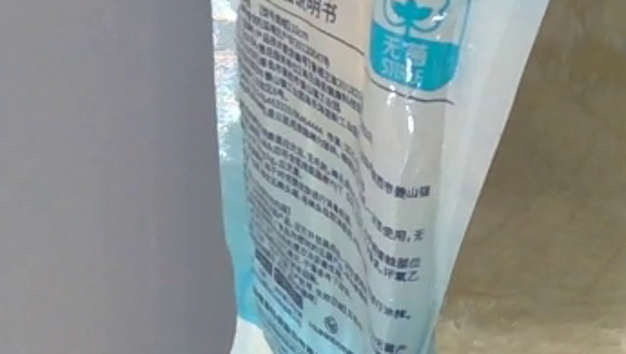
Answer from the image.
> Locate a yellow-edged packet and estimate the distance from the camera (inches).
Not in the image.
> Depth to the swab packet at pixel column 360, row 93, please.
4.8 inches.
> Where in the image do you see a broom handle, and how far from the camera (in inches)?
Broom handle not found.
